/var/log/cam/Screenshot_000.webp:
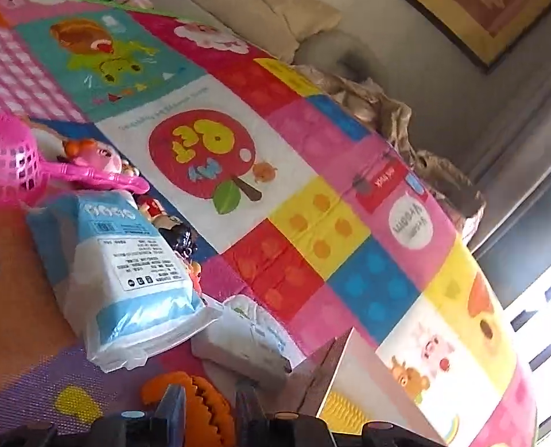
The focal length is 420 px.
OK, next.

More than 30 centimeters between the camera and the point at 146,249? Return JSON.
{"result": false}
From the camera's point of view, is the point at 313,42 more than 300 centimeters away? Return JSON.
{"result": false}
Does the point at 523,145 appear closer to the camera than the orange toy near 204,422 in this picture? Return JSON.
{"result": false}
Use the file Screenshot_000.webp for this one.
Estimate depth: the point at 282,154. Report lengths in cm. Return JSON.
{"result_cm": 54.1}
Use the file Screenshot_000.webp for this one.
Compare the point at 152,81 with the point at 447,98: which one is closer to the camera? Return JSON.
{"result": "point at 152,81"}
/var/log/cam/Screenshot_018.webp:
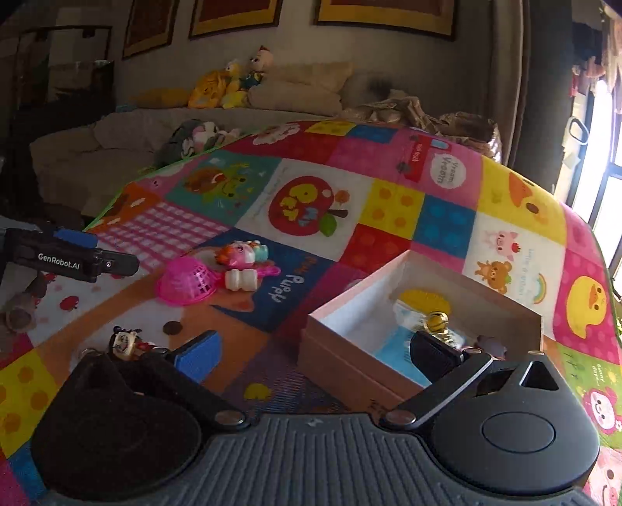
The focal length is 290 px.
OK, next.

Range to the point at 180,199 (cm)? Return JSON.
{"result_cm": 56.1}
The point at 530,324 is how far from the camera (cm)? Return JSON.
{"result_cm": 26.7}
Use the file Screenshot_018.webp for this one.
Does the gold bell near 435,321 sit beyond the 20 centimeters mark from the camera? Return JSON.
{"result": true}
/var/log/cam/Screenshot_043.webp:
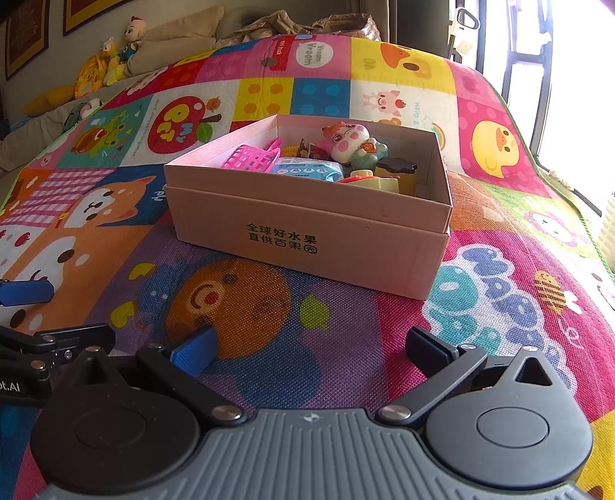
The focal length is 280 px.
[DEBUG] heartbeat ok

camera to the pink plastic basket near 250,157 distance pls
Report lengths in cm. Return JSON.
{"result_cm": 23.2}
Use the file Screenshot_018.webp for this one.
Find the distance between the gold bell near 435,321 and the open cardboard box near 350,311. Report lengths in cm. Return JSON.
{"result_cm": 8.6}
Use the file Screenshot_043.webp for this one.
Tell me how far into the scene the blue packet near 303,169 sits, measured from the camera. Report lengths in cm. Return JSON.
{"result_cm": 23.0}
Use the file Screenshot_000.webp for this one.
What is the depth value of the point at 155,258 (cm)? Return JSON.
{"result_cm": 22.7}
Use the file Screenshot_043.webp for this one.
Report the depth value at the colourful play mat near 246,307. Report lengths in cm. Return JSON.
{"result_cm": 17.4}
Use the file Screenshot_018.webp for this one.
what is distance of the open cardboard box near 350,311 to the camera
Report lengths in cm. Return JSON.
{"result_cm": 28.8}
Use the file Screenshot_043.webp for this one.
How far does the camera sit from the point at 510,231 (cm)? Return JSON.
{"result_cm": 25.3}
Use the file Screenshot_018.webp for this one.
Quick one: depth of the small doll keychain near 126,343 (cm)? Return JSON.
{"result_cm": 21.2}
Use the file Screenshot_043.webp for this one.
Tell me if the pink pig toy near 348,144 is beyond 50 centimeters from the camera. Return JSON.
{"result": false}
